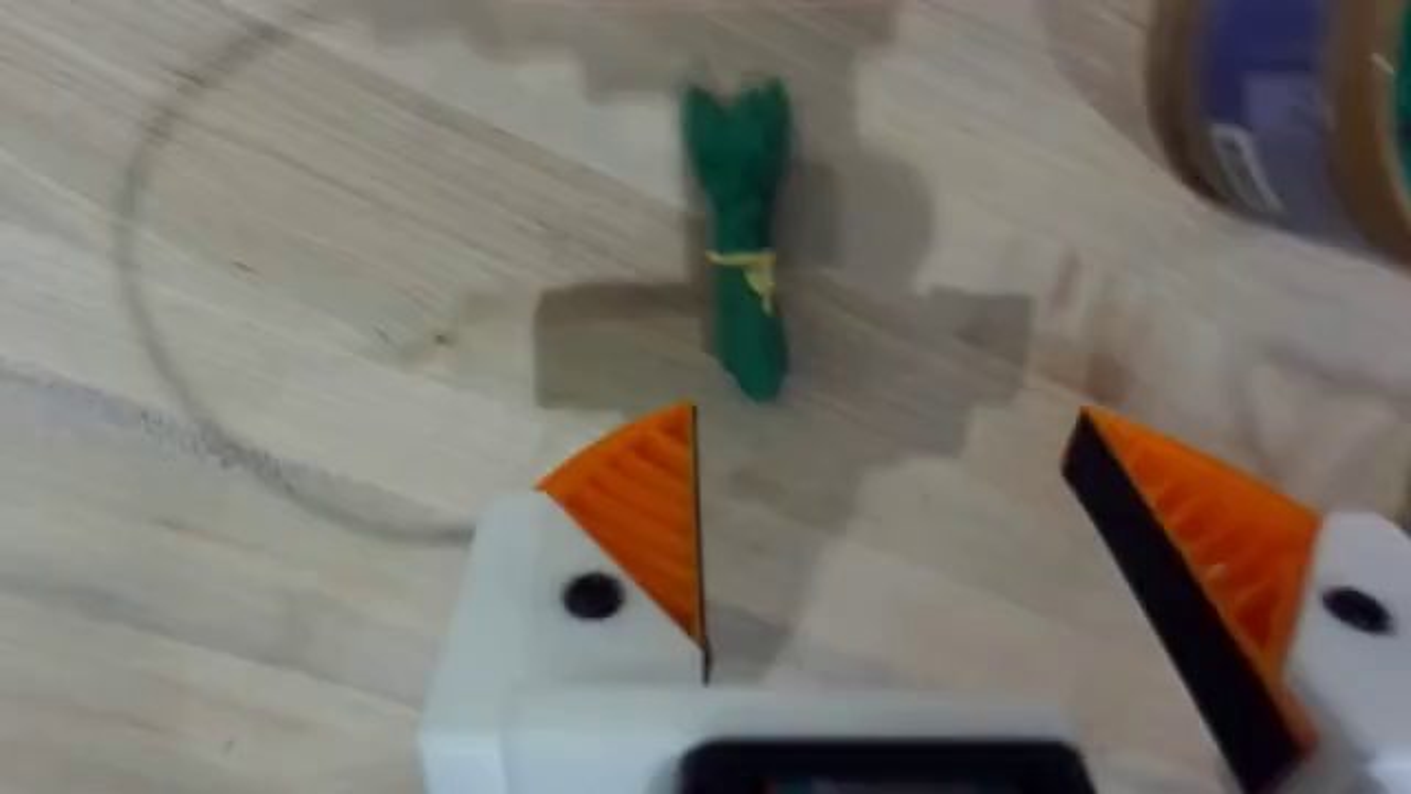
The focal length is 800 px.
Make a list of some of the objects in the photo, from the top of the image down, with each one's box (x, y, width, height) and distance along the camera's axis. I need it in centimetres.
- brown tape roll: [1146, 0, 265, 262]; 19.2 cm
- green bundle: [683, 79, 108, 322]; 25.4 cm

